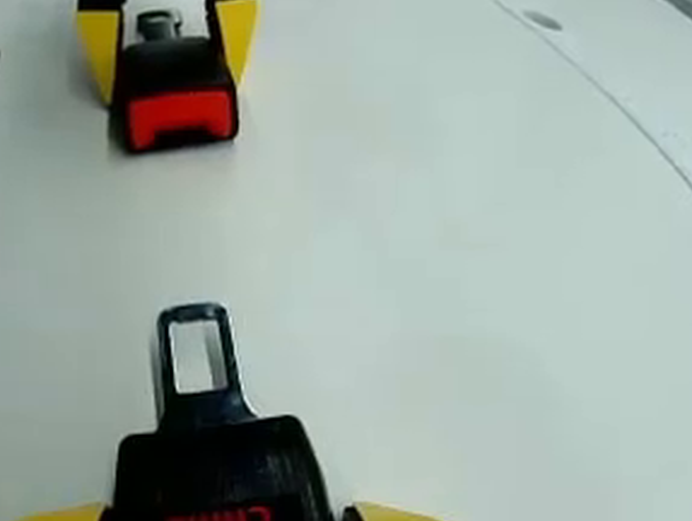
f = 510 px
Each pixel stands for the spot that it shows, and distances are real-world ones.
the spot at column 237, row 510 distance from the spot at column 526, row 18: 46.8 cm.
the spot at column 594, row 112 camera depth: 31.7 cm.
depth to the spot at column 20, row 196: 17.9 cm.
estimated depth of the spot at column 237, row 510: 9.8 cm.
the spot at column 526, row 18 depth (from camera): 41.8 cm.
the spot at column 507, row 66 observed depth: 33.1 cm.
